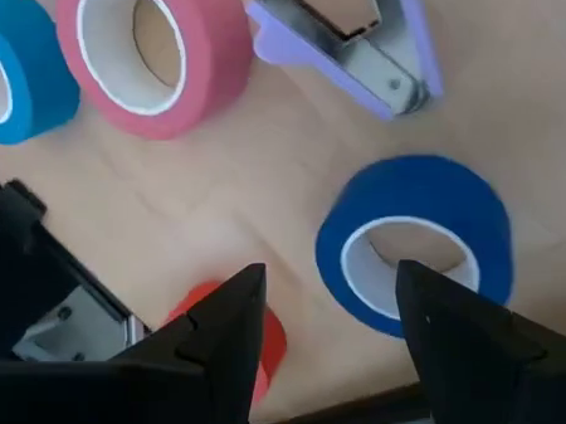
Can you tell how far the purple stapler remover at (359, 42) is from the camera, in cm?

~10.8 centimetres

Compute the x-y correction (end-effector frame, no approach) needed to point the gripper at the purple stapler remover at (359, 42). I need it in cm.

Right by 0.7 centimetres, up by 5.9 centimetres

